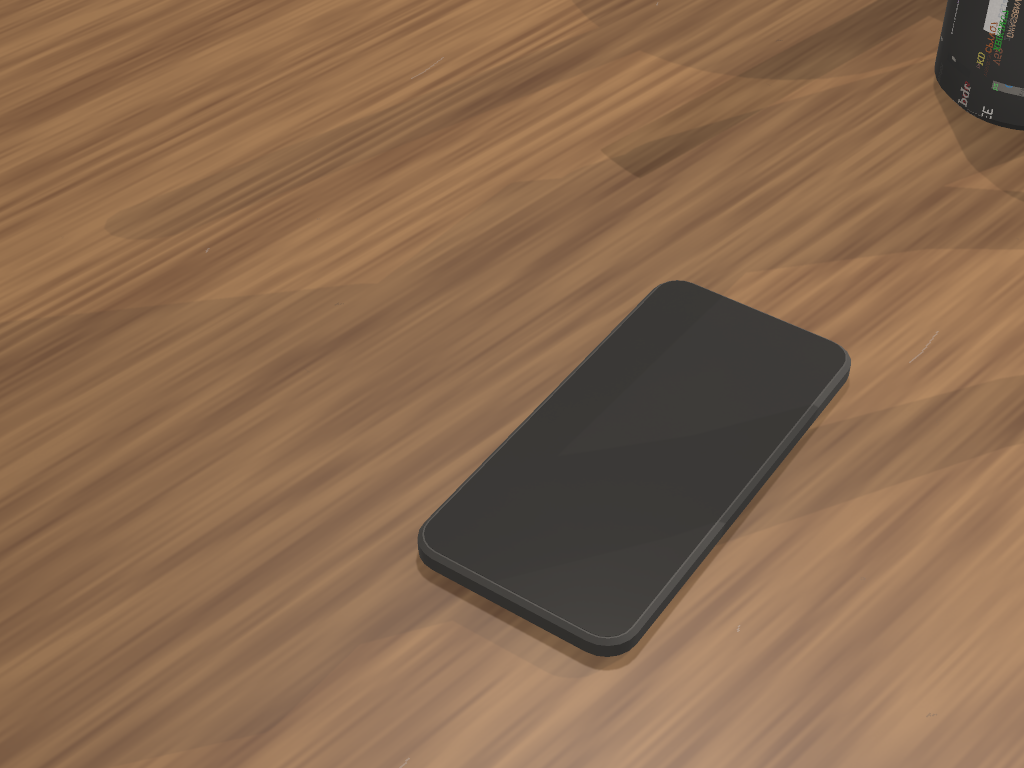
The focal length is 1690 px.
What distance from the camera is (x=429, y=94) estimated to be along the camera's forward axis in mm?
700

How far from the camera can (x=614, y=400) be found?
55.3 cm

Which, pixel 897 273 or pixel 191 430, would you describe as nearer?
pixel 191 430

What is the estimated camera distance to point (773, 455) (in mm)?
535

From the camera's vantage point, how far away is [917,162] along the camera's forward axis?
66.6cm

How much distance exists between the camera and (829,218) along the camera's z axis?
63.9 centimetres

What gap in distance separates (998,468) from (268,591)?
0.234 meters

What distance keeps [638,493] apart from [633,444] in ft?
0.070

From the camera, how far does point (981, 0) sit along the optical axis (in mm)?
654

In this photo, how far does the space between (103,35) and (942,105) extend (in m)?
0.357

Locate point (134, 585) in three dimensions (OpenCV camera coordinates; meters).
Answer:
(-0.113, 0.060, 0.505)

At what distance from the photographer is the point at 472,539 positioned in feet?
1.667

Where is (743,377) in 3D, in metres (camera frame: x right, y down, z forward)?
(0.077, -0.002, 0.562)

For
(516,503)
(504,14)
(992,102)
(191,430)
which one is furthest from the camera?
(504,14)

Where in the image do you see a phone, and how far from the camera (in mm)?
(634,466), 531 mm

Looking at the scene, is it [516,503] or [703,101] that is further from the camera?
[703,101]

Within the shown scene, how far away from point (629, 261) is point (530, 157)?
0.074m

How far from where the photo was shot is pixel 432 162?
0.665 m
